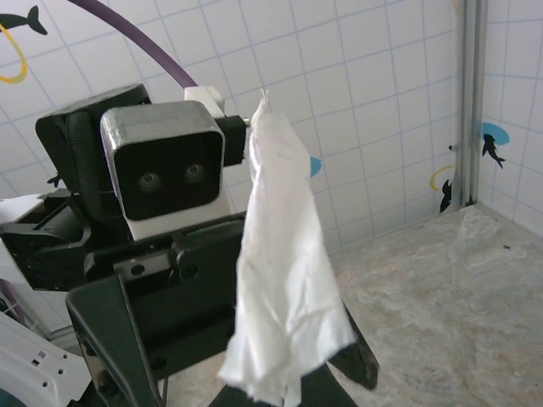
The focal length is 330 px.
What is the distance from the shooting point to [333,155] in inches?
27.27

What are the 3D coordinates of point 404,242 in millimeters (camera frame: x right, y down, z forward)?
(275, 83, 704)

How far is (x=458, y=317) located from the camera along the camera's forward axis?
524mm

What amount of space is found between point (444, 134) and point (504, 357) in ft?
1.502

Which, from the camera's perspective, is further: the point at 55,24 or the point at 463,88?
the point at 463,88

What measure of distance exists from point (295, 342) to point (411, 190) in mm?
772

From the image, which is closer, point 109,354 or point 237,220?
point 109,354

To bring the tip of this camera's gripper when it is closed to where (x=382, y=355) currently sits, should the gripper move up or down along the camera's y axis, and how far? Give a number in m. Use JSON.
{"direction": "down", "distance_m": 0.196}

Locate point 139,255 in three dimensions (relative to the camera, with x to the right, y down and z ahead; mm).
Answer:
(-60, 23, 148)

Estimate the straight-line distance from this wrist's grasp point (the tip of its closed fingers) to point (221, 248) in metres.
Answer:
0.062

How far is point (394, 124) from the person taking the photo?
27.12 inches

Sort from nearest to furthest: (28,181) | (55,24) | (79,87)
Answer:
(55,24) < (79,87) < (28,181)

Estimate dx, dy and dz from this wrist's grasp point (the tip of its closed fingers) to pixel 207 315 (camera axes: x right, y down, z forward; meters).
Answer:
(-0.035, 0.021, 0.069)

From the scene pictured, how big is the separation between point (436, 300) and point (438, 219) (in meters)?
0.241

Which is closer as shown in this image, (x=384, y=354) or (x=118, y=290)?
(x=118, y=290)

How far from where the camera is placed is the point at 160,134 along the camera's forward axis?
0.386ft

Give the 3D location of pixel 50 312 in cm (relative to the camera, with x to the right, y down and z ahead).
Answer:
(-48.5, 23.5, 71.0)

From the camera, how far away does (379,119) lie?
0.677m

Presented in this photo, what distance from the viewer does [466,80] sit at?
2.136 ft

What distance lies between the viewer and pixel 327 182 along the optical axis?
0.718 m

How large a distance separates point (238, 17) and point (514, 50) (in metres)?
0.475

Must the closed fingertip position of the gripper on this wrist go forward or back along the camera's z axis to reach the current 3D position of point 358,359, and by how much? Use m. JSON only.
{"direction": "forward", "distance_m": 0.033}

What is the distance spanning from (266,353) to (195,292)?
9.1 cm

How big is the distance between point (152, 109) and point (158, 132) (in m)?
0.014

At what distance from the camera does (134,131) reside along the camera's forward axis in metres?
0.116

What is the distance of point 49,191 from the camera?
60.9cm

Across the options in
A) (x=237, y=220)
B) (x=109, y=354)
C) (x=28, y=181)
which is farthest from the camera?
(x=28, y=181)
